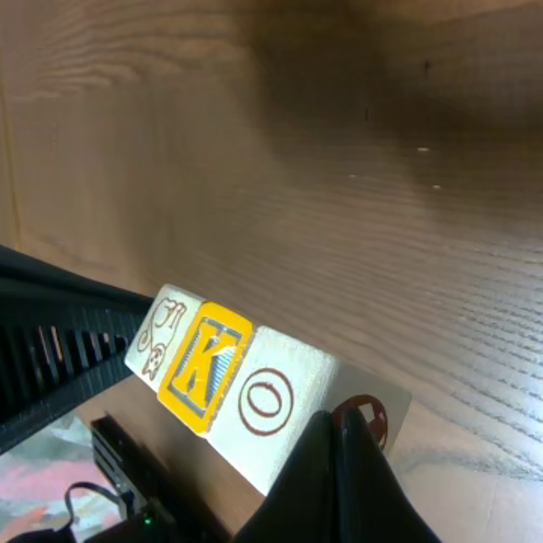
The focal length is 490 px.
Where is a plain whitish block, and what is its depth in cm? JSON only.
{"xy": [159, 337], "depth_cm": 15.1}
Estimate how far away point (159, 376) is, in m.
0.142
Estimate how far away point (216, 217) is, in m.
0.360
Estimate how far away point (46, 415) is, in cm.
16.0
